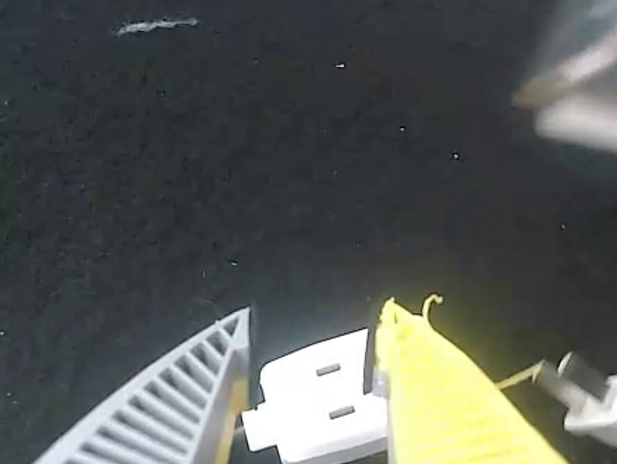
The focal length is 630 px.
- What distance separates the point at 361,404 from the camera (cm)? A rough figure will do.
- 16 centimetres
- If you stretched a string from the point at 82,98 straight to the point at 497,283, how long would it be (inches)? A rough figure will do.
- 7 inches
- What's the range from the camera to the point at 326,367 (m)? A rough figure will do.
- 0.17 metres
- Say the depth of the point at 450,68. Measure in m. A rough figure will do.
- 0.26 metres
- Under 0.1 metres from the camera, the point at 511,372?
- no
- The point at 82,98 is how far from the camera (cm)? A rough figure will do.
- 25 centimetres
